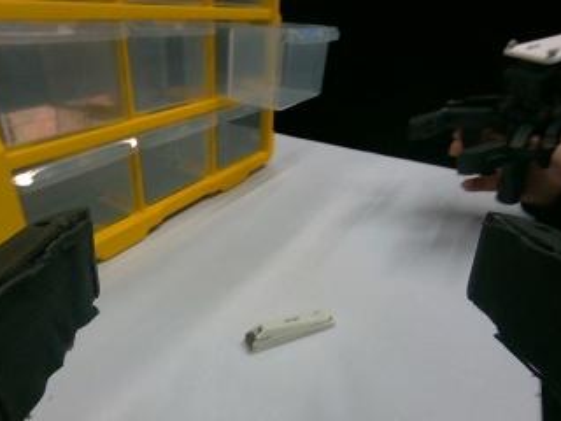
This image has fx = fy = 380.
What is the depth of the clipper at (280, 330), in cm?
28.9
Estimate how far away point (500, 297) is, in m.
0.080
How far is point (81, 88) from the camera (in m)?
0.304
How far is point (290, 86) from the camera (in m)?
0.415
